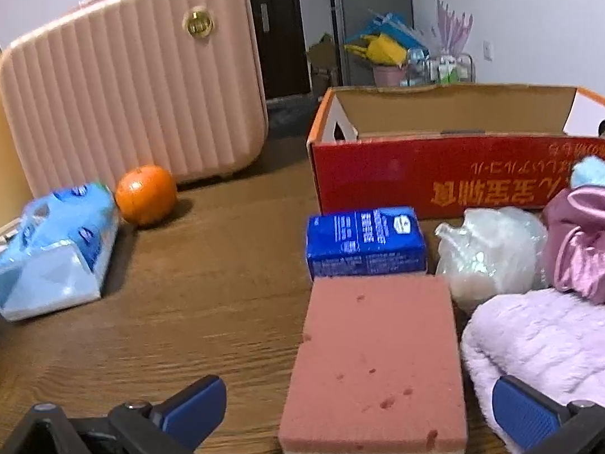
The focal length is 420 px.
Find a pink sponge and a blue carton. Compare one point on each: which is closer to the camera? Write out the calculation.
Pink sponge: at (377, 373), depth: about 16.2 cm
Blue carton: at (366, 242), depth: about 25.5 cm
Depths: 16.2 < 25.5
Closer to the camera: pink sponge
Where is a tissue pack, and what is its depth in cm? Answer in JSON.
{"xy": [55, 250], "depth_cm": 24.2}
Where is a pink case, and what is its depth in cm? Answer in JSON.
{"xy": [139, 82], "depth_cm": 34.3}
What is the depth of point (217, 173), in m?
0.42
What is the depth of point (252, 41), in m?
0.37
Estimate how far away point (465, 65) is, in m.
1.79
